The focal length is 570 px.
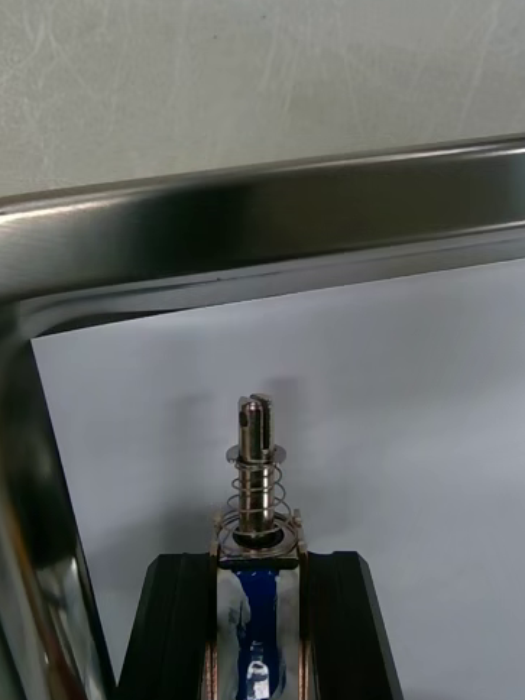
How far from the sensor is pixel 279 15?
0.09 m

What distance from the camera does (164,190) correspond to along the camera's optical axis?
0.06 m

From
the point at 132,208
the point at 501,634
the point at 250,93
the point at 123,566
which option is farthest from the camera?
the point at 501,634

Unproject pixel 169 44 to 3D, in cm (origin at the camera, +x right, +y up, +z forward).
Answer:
(-1.5, 4.8, 8.6)

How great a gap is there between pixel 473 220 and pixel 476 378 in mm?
49

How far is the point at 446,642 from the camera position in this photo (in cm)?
13.3

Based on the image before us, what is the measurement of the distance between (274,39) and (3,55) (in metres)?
0.04

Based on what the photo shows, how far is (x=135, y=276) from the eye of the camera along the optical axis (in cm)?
6.7

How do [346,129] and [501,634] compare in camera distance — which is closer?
[346,129]

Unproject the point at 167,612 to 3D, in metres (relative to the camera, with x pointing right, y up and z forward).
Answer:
(-0.014, -0.040, 0.089)

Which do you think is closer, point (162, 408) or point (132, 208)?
point (132, 208)

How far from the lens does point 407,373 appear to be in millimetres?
109

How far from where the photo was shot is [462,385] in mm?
112

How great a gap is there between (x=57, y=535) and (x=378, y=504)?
0.202ft

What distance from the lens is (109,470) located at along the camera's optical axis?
0.341 feet

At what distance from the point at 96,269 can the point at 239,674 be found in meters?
0.07

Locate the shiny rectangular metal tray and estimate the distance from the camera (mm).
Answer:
(304, 198), 67 mm

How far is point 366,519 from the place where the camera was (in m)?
0.12
